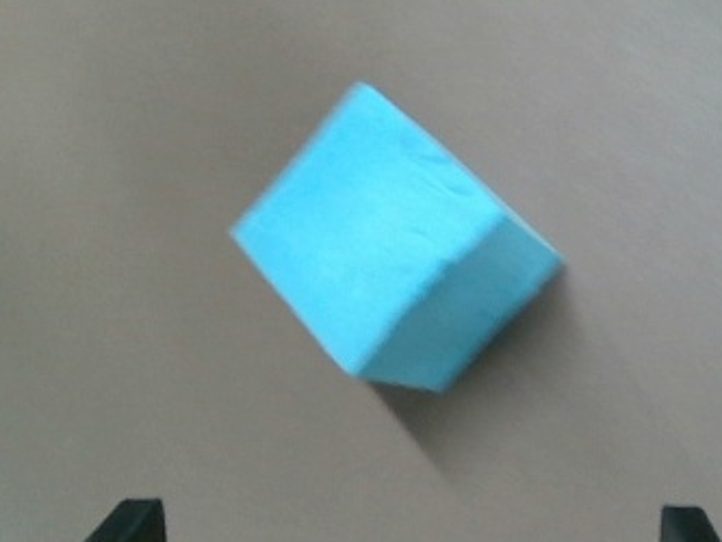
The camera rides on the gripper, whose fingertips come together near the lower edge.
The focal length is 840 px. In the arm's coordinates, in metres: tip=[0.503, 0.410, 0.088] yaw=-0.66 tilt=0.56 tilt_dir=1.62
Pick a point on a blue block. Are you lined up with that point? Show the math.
Blue block: at (387, 246)
Spot straight below the gripper: (560, 504)
Offset right in the picture ≈ -0.030 m
Offset up in the picture ≈ 0.069 m
Picture right, in the arm's axes = (cos(yaw), sin(yaw)) = (cos(-0.66), sin(-0.66)) = (0.790, -0.613)
Picture up, in the arm's axes = (-sin(yaw), cos(yaw)) = (0.613, 0.790)
Move = offset right × picture right + offset up × picture up = -0.030 × (0.790, -0.613) + 0.069 × (0.613, 0.790) = (0.019, 0.073) m
Goal = tip + move = (0.503, 0.410) + (0.019, 0.073) = (0.522, 0.483) m
Length of the move = √(0.019² + 0.073²) = 0.075 m
Lined up (within 0.02 m)? 0.075 ≥ 0.02, so no
